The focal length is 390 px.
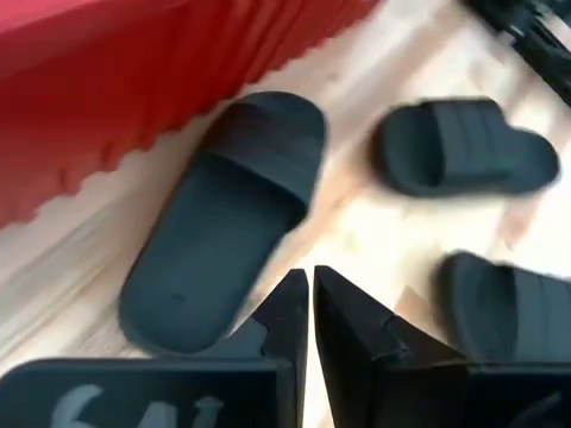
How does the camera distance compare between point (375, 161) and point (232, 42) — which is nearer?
point (232, 42)

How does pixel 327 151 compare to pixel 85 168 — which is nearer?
pixel 85 168

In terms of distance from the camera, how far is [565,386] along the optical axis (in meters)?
0.04

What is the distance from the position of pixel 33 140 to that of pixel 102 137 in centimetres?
5.6

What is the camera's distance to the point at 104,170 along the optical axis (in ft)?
0.92

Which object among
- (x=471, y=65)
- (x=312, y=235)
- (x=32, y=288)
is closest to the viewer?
(x=32, y=288)

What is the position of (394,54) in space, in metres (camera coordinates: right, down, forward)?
(0.131, -0.193, 0.466)

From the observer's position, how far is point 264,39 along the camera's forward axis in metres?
0.28

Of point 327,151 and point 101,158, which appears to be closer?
point 101,158

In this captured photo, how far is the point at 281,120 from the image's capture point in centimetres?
31.1

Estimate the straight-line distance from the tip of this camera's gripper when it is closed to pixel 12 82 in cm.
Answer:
12.6

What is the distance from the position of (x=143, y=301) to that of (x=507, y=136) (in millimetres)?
366

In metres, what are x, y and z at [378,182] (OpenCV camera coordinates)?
(0.093, -0.031, 0.386)

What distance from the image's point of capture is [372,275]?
0.35 meters

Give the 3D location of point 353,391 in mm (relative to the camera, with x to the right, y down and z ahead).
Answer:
(13, 33, 70)

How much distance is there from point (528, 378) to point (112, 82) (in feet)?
0.65

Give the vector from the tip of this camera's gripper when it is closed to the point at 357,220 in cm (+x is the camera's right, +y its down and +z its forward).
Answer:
(5.9, -1.4, 25.2)

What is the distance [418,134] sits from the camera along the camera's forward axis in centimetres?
39.1

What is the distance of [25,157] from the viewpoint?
7.27 inches

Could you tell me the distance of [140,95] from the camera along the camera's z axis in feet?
0.72

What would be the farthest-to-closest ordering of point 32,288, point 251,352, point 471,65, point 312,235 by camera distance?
point 471,65, point 312,235, point 32,288, point 251,352

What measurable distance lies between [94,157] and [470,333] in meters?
0.34

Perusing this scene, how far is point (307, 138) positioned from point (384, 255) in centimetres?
13.3

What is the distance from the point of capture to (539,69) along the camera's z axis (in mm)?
583

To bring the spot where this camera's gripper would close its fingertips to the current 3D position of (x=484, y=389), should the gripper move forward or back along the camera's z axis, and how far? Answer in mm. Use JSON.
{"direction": "back", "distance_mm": 74}

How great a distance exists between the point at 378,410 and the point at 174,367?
0.123 feet

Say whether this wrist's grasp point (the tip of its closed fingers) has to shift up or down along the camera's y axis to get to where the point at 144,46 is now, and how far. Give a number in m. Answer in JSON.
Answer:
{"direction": "up", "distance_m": 0.098}
